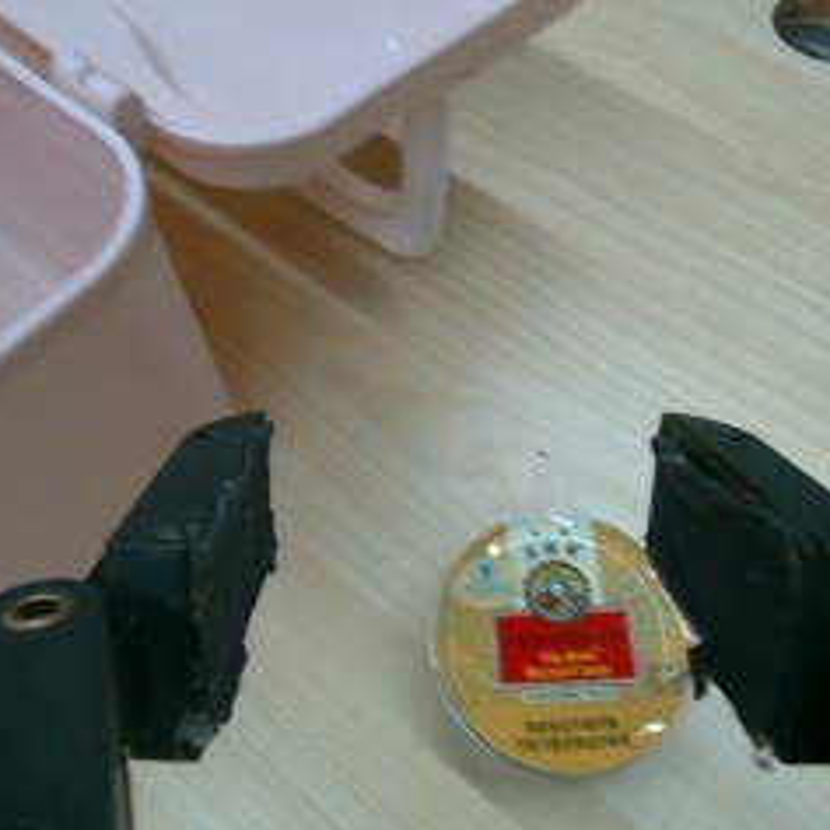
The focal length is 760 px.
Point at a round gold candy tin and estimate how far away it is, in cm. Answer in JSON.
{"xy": [558, 635], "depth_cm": 20.7}
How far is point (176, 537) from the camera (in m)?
0.07
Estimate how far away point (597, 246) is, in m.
0.29
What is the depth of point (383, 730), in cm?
22.1
